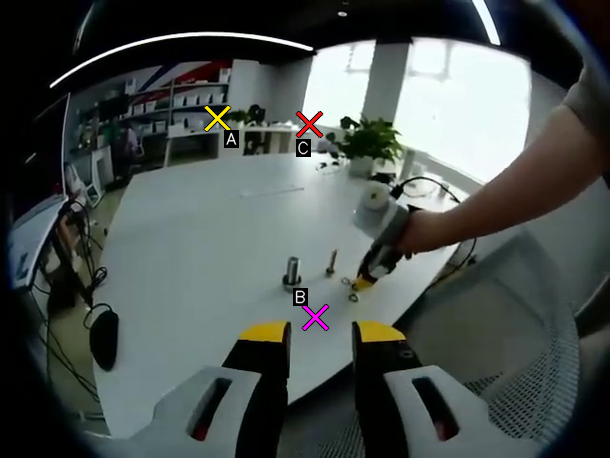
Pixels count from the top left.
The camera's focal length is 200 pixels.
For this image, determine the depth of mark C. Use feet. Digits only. 13.0
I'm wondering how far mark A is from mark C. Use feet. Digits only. 6.7
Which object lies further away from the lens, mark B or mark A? mark A
